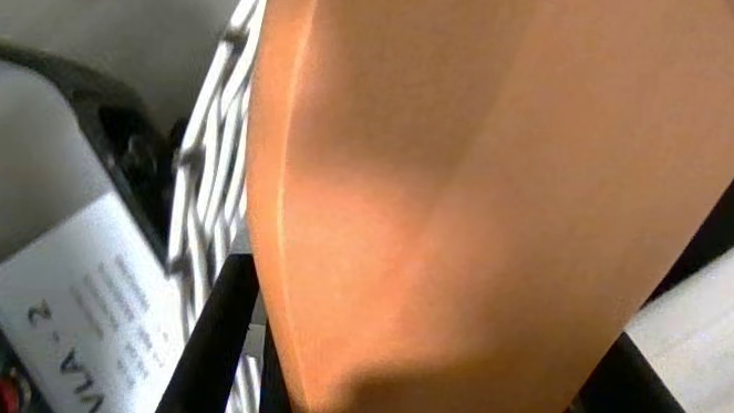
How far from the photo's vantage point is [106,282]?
34.8cm

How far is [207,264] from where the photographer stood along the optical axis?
0.267m

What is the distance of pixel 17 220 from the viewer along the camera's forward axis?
355 mm

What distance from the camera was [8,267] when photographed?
1.176ft

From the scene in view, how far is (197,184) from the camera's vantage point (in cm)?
25.3

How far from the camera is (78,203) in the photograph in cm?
34.6

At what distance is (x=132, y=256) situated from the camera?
0.343 meters

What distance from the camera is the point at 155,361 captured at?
35.0cm

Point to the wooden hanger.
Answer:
(496, 169)
